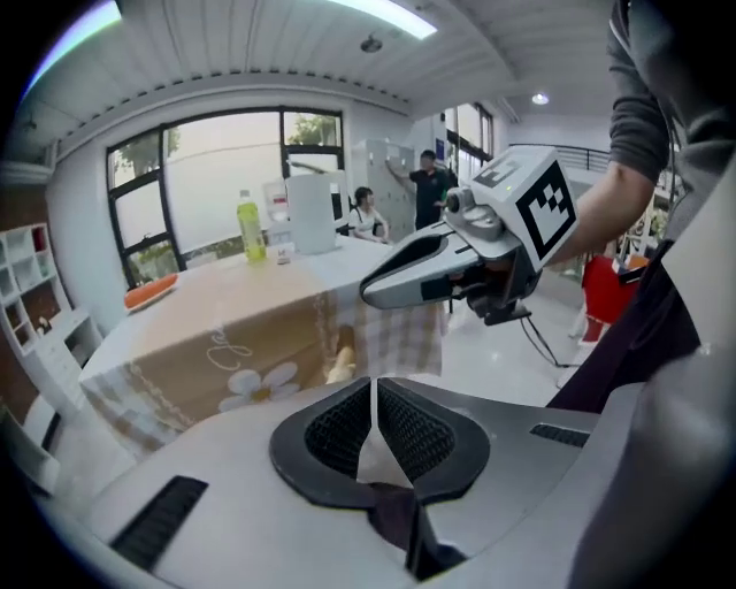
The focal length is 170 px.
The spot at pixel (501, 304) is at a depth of 12.2 cm.
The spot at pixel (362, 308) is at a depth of 34.2 cm.
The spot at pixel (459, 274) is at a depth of 12.2 cm.
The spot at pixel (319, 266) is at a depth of 39.1 cm.
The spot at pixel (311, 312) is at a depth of 27.2 cm.
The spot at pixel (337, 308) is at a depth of 30.2 cm.
